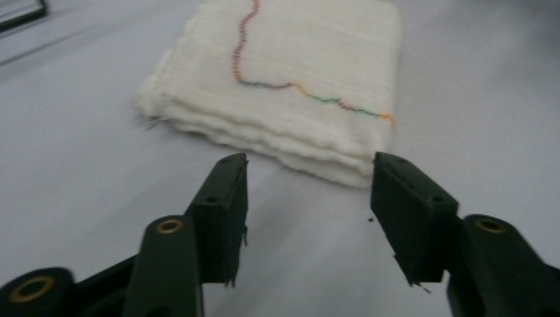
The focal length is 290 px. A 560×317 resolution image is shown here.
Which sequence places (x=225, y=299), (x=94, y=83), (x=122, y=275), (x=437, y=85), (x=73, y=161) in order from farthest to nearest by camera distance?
(x=437, y=85)
(x=94, y=83)
(x=73, y=161)
(x=225, y=299)
(x=122, y=275)

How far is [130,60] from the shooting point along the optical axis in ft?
0.573

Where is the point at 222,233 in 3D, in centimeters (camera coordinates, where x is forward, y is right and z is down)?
(7.1, -1.4, 1.8)

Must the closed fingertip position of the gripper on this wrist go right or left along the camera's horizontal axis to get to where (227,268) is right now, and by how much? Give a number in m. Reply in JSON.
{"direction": "left", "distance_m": 0.023}

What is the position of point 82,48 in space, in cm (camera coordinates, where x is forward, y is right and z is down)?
(17.5, -12.2, -6.8)

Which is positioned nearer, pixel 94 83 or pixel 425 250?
pixel 425 250

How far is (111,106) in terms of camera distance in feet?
0.518

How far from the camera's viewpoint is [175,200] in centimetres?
13.7

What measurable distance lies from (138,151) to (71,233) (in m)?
0.046

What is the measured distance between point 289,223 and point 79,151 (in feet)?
0.366

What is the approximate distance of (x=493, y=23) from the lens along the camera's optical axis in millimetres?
235

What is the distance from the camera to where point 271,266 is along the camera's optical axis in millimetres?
128

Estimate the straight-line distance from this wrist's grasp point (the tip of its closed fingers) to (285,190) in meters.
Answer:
0.034

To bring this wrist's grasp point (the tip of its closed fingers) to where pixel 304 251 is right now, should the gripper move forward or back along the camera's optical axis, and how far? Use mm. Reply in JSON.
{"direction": "forward", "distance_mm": 19}

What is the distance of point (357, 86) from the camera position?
16.2 cm

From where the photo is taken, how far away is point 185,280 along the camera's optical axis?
5.2 cm

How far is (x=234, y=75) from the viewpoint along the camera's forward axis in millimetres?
158

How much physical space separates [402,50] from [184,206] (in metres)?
0.182

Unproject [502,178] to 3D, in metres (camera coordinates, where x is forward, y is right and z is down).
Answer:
(0.163, 0.127, 0.012)

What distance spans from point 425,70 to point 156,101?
0.177m

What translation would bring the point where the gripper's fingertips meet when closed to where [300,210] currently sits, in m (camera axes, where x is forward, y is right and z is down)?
(0.028, 0.000, 0.018)

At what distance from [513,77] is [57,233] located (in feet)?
0.961

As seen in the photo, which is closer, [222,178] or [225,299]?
[222,178]

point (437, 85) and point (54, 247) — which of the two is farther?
point (437, 85)

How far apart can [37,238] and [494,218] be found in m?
0.167

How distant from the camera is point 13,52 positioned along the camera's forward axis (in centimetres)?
16.8

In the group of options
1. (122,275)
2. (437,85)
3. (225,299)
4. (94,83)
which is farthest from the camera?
(437,85)
